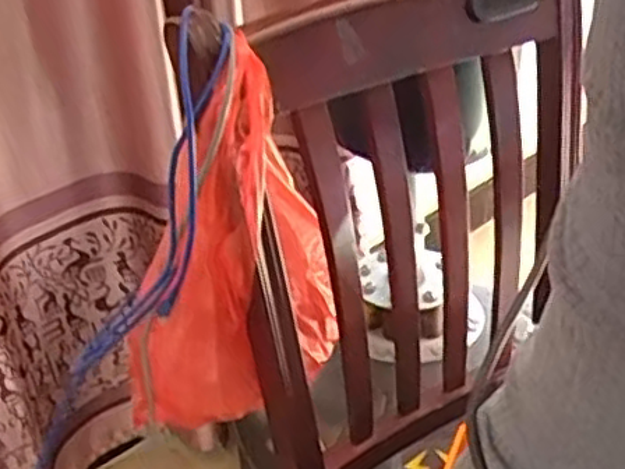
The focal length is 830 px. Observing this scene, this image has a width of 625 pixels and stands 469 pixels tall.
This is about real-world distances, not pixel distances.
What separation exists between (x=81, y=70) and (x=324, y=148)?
694 millimetres

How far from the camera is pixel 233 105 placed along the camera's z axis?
0.61 m

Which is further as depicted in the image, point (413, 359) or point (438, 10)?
point (413, 359)

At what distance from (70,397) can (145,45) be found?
1.928 feet

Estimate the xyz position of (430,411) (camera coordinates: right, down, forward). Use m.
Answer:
(0.121, 0.182, 0.853)

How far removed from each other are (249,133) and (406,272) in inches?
10.05

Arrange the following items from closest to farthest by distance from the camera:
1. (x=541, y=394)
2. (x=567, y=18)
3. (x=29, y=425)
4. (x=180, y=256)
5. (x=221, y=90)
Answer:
(x=541, y=394), (x=221, y=90), (x=180, y=256), (x=567, y=18), (x=29, y=425)

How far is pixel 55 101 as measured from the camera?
1250 millimetres

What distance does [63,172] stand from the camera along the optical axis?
1.32 meters

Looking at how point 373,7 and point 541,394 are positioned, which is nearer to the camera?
point 541,394

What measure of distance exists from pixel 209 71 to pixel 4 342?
752 mm

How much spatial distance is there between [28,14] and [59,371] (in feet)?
1.87

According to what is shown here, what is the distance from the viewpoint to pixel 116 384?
1438 mm

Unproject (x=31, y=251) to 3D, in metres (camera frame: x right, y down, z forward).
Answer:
(-0.420, 0.026, 1.253)

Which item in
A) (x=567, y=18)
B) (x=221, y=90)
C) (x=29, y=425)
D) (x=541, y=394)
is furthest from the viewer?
(x=29, y=425)

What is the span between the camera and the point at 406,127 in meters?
0.74

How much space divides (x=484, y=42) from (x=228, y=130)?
0.905ft

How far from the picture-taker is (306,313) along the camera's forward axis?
2.523 feet

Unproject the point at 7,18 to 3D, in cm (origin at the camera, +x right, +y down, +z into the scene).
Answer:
(-40.3, -28.5, 111.1)

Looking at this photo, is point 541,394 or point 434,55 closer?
point 541,394

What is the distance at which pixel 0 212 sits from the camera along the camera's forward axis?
1.24 metres

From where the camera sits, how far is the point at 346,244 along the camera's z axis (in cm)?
76.3

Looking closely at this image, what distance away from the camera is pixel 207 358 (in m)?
0.70
